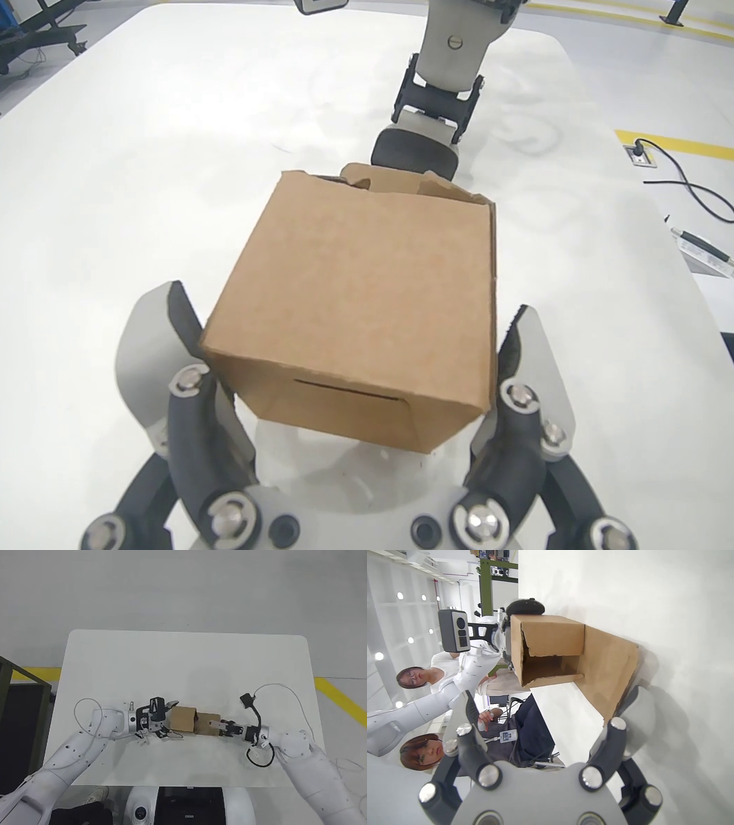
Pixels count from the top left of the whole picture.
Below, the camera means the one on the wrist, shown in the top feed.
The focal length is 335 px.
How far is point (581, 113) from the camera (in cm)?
32.4
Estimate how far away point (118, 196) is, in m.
0.238
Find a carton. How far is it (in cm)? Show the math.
Pixel: (366, 301)
Edges: (232, 271), (495, 329)
Apparent size = sqrt((495 - 232)^2 + (329 - 271)^2) = 269 px
True size: about 8.2 cm
Distance = focal length * true size / apparent size = 335 * 8.2 / 269 = 10.2 cm
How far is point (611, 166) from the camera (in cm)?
27.8
